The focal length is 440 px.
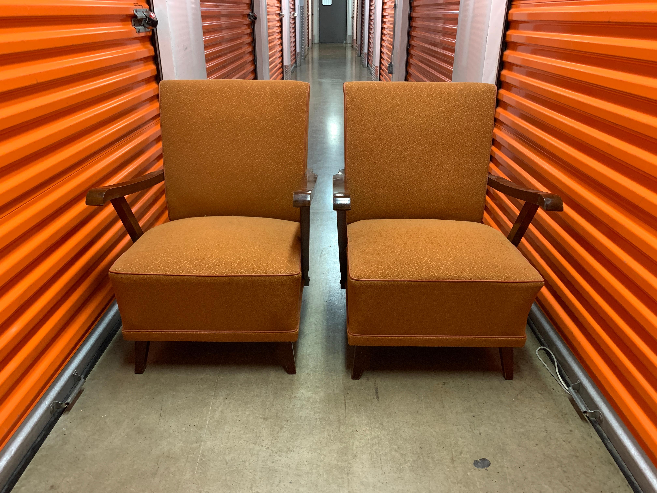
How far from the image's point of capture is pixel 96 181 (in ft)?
5.80

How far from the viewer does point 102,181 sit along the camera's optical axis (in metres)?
1.82

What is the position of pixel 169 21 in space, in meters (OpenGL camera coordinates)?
(-0.84, 1.19, -2.32)

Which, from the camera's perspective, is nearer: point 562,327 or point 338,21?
point 562,327

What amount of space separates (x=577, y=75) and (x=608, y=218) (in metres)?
0.59

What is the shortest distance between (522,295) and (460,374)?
436mm

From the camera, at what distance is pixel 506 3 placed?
7.58 feet

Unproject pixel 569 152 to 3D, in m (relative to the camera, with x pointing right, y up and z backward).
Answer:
(0.95, 0.37, -1.72)

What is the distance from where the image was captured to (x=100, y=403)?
5.17 feet

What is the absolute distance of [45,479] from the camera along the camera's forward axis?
1312mm

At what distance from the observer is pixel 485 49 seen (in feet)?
7.91

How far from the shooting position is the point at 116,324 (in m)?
1.96

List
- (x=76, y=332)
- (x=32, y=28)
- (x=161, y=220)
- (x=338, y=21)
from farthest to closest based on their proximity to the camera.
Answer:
(x=338, y=21), (x=161, y=220), (x=76, y=332), (x=32, y=28)

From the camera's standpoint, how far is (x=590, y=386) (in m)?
1.56

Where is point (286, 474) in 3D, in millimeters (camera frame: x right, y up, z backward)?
(-128, -701, -1345)

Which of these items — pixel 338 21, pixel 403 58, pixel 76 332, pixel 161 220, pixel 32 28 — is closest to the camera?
pixel 32 28

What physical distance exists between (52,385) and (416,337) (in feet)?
4.25

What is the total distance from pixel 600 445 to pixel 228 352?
1.39 meters

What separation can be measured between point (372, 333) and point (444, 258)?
0.37 metres

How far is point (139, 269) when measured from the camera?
1.50m

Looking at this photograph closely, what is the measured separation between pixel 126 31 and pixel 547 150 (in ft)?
6.49

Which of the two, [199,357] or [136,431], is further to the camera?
[199,357]
